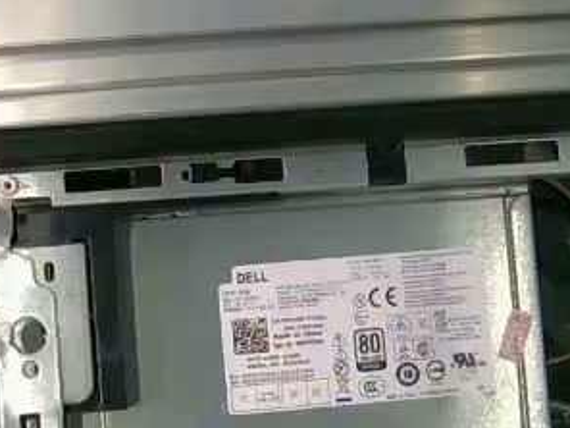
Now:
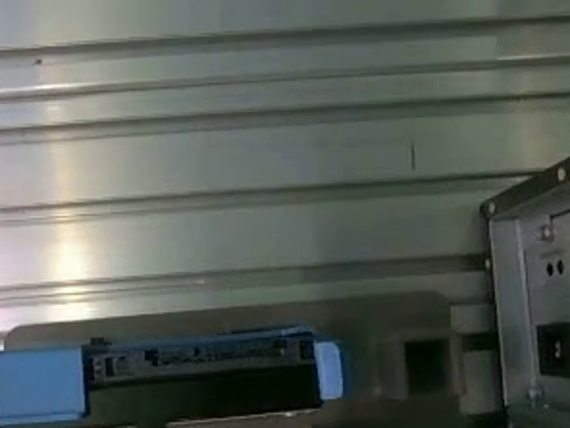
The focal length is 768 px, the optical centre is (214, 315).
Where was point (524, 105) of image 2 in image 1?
hidden
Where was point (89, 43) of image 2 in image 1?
out of view
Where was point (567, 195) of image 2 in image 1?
hidden
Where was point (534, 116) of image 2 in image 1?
hidden
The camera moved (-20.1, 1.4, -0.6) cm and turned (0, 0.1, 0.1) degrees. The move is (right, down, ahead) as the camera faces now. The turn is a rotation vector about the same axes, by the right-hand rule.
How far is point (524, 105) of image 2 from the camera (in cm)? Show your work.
Match in image 1: hidden, so can't triangulate
Estimated depth: about 39.0 cm
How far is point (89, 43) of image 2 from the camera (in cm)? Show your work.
Match in image 1: out of view, so can't triangulate
Estimated depth: about 38.5 cm
